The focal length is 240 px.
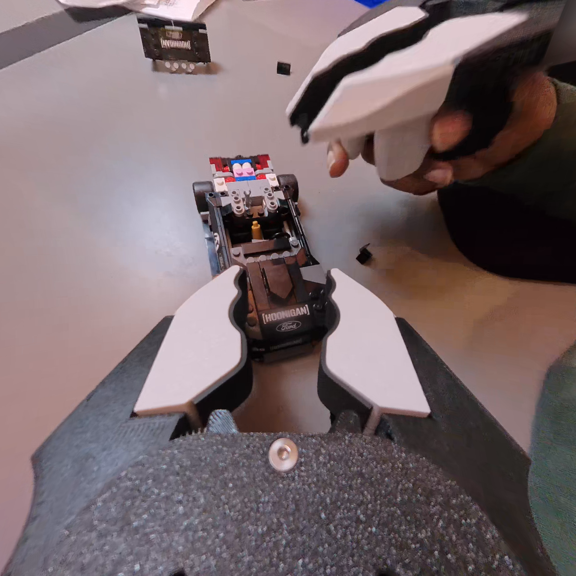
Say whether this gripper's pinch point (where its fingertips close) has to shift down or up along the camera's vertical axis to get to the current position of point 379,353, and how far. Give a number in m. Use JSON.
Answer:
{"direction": "down", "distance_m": 0.030}

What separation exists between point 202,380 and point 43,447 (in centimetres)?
12.7

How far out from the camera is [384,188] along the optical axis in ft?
0.783

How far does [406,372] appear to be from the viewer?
0.071m

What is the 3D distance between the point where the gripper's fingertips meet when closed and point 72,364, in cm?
13.6

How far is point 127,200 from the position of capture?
19.0 cm

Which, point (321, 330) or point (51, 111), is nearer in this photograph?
point (321, 330)

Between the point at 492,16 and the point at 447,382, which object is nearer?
the point at 447,382

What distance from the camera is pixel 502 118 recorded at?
0.111m

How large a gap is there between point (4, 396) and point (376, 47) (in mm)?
259

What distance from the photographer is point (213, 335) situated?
3.24 inches

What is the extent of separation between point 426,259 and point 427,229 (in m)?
0.034

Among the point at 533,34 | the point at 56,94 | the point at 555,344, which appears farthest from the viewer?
the point at 56,94

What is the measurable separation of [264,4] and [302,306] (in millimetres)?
473

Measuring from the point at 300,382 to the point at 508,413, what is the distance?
0.148 m

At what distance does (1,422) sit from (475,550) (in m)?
0.202

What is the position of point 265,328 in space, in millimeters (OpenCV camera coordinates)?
(-13, 23, 136)

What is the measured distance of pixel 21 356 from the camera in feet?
0.456

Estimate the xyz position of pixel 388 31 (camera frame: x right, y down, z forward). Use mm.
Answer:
(46, -119, 112)

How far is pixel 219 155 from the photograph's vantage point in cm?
22.4

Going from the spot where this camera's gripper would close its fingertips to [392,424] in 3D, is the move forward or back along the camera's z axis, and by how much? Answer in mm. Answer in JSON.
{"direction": "back", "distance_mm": 85}

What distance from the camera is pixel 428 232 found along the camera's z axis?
8.84 inches

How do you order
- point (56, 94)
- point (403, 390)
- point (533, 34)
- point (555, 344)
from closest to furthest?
point (403, 390) → point (533, 34) → point (555, 344) → point (56, 94)

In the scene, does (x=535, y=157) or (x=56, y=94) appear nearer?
(x=535, y=157)

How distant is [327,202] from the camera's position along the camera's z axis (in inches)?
8.68

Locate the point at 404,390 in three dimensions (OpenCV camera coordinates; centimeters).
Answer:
(3.2, 2.8, 6.6)

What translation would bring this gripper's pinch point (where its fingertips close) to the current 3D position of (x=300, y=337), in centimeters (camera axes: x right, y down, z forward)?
(0.8, 3.9, 0.1)
